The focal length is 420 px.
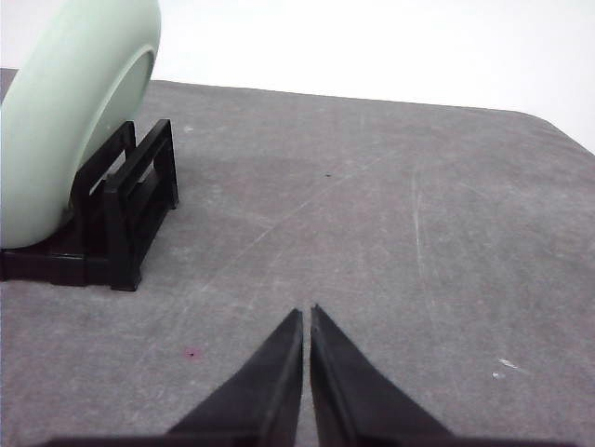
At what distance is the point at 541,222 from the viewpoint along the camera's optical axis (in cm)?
41.5

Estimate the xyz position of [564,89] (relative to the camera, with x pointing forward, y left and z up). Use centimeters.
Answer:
(67.3, -41.3, 21.1)

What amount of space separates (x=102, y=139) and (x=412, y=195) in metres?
0.292

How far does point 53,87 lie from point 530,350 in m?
0.311

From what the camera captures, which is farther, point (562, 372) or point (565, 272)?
point (565, 272)

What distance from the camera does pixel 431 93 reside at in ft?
2.247

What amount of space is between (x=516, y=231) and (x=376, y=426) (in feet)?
1.239

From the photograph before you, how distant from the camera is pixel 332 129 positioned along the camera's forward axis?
57.3cm

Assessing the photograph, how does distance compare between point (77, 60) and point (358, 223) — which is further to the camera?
point (358, 223)

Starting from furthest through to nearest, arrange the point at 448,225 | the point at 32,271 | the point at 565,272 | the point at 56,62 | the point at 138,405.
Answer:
the point at 448,225 > the point at 565,272 > the point at 32,271 > the point at 138,405 > the point at 56,62

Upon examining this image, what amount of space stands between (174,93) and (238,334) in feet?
1.579

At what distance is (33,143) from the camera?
7.99 inches

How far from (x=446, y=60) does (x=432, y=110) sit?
7.6cm

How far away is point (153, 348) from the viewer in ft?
0.818

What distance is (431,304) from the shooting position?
30.2 centimetres

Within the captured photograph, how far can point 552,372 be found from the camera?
261 millimetres

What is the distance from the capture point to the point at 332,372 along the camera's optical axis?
0.279ft

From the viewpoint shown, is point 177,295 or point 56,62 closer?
point 56,62

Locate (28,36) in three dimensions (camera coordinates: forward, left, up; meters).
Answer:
(0.645, 0.426, 0.285)

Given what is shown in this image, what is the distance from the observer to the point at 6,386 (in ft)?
0.722

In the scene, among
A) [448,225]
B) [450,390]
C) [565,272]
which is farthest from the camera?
[448,225]

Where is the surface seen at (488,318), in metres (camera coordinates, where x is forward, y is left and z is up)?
(0.296, -0.128, -0.067)

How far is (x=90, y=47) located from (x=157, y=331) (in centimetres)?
16.3
